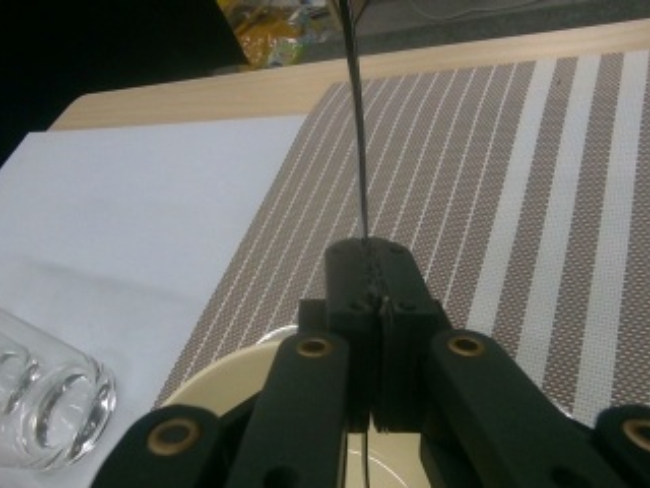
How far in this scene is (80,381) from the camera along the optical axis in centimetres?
23.8

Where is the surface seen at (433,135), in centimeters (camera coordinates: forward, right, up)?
(27.0, 6.6, 6.6)

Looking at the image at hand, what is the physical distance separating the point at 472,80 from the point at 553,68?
47 millimetres

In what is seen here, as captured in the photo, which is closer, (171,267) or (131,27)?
(171,267)

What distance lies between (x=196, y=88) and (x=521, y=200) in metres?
0.387

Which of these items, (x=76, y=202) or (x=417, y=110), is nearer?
(x=417, y=110)

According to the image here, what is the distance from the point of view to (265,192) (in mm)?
306

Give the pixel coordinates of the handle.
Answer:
(358, 123)

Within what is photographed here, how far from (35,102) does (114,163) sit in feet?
2.086

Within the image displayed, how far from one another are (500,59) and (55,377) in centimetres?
33.6

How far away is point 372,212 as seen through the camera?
10.08 inches

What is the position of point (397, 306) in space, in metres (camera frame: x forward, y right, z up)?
(0.082, 0.013, -0.011)

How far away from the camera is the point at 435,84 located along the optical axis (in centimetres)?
29.6

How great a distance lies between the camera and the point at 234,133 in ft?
1.194

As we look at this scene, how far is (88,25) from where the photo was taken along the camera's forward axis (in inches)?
39.47

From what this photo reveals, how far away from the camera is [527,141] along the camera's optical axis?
0.782 feet

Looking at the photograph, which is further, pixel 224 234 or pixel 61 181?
pixel 61 181

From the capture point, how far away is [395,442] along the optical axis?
0.159 meters
